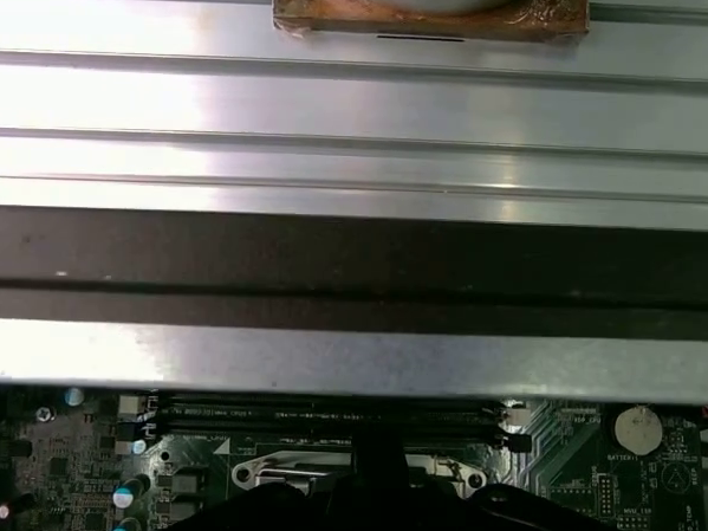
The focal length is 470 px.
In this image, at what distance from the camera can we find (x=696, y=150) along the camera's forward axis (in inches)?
9.46

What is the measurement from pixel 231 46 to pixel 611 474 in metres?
0.262

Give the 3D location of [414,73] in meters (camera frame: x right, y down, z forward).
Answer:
(0.030, -0.097, 0.237)

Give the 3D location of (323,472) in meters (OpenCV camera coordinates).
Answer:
(-0.012, 0.083, 0.187)

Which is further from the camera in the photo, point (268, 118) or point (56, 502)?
point (268, 118)

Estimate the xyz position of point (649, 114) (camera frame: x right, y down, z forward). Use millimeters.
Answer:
(153, -78, 241)

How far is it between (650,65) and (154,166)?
25.9cm

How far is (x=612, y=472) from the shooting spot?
7.61 inches

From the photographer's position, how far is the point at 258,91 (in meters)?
0.233

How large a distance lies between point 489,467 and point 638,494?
6.3 centimetres

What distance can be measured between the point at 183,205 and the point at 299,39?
0.332 feet

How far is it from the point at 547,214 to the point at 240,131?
0.158 meters

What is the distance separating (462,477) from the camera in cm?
18.7

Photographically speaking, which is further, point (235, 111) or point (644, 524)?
point (235, 111)

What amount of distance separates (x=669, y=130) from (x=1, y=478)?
1.134 ft

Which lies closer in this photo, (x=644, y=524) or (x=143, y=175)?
(x=644, y=524)

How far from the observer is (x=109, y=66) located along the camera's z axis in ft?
0.757

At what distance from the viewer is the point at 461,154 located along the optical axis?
0.772 feet

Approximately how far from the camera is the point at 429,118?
23.6cm

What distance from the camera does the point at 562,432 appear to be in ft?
0.638

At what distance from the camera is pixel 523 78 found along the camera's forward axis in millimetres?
239
